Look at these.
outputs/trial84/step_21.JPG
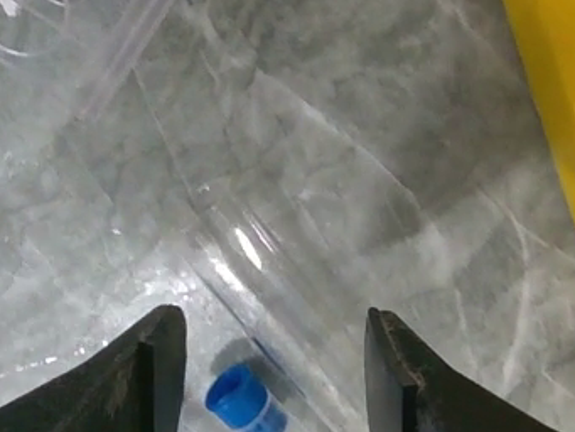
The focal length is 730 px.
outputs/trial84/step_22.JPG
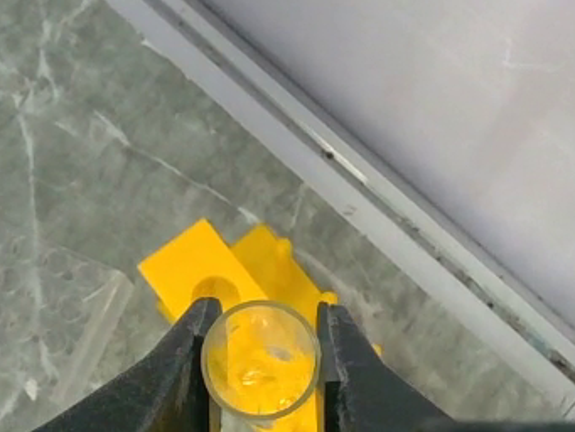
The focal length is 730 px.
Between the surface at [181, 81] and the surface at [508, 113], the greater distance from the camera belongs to the surface at [181, 81].
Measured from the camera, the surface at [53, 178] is 44.4cm away.
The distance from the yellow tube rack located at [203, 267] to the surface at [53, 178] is 15.6cm.
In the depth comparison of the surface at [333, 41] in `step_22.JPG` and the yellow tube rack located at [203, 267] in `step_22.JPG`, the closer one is the yellow tube rack located at [203, 267] in `step_22.JPG`.
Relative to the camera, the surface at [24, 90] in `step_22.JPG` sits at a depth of 46.2cm.
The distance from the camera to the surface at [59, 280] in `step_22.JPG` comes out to 42.3cm.
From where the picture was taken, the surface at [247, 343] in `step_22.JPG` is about 12.3cm away.
